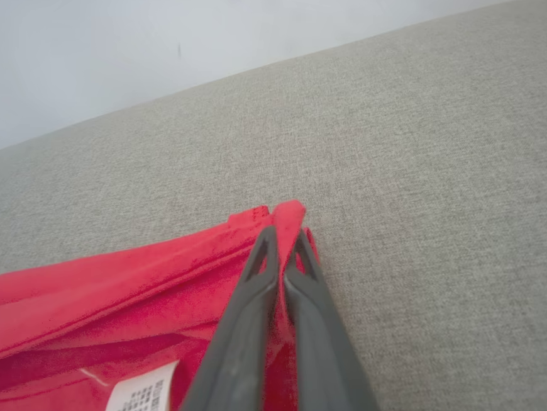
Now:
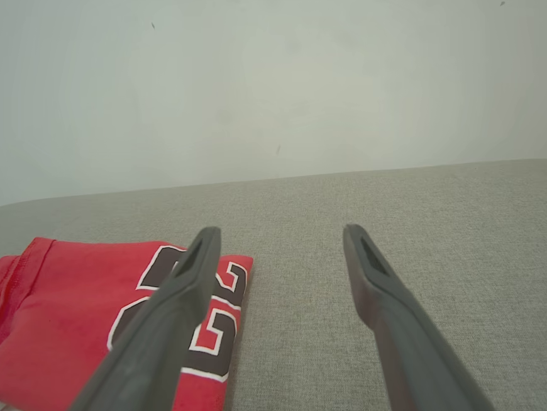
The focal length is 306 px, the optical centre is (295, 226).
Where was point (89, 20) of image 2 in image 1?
out of view
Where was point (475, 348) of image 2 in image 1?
[375, 374]
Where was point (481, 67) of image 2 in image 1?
out of view
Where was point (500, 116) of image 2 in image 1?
out of view
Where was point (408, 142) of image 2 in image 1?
[344, 7]
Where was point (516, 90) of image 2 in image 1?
out of view
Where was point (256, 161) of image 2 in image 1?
[153, 75]
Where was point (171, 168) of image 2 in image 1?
[54, 108]
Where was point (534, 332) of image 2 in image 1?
[481, 328]
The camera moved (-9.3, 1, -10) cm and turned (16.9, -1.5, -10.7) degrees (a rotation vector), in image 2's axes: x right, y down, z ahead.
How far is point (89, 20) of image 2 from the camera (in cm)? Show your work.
In image 1: out of view, so can't triangulate
Estimated depth ≈ 52.9 cm
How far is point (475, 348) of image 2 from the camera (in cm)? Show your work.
In image 1: (375, 374)
Lens distortion: small
Corrected for the turn = (375, 374) rotated by (-16.9, 1.5, 10.7) degrees = (358, 528)
Parallax in y = 528 − 348 = 180 px
Pixels from centre = 528 − 226 = 302 px
Depth = (focal length × move down − pixels from centre × move ahead) / parallax = (306 × 1 − 302 × (-10)) / 180 = (306 − (-3020)) / 180 = 3326 / 180 = 18.5 cm
